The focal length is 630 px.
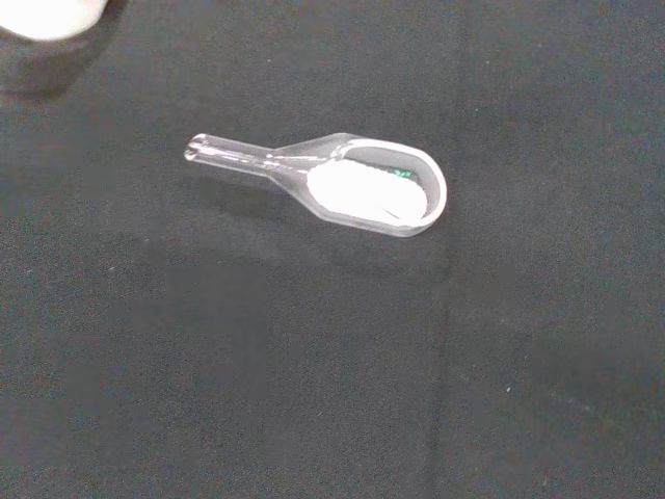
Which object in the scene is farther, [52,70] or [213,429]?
[52,70]

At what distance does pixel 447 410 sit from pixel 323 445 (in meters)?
0.048

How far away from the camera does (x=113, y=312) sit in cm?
24.7

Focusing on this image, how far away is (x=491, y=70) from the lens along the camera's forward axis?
299 mm

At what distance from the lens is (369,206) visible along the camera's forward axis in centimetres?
26.0

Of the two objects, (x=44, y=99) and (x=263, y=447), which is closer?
(x=263, y=447)

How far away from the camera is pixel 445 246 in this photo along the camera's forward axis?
265 millimetres

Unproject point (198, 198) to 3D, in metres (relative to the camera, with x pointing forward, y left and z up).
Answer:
(0.266, 0.057, 0.022)

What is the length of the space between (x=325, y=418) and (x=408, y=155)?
10.7 cm

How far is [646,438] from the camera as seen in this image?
0.241m

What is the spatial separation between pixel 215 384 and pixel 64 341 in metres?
0.059

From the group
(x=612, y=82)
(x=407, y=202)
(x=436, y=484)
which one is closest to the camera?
(x=436, y=484)

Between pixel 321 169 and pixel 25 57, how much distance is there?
14.7 cm

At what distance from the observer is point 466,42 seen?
304mm

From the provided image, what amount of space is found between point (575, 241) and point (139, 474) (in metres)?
0.194

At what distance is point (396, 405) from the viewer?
0.240m

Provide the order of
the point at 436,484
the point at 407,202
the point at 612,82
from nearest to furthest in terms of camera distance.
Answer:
the point at 436,484, the point at 407,202, the point at 612,82

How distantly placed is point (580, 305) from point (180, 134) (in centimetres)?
18.3

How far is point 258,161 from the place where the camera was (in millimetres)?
266

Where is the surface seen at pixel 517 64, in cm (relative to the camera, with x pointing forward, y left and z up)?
(30.1, -8.6, 8.8)

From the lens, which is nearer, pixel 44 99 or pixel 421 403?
pixel 421 403

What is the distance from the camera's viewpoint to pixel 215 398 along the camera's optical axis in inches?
9.34

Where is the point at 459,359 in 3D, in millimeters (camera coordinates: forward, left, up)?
(248, -48, -42)
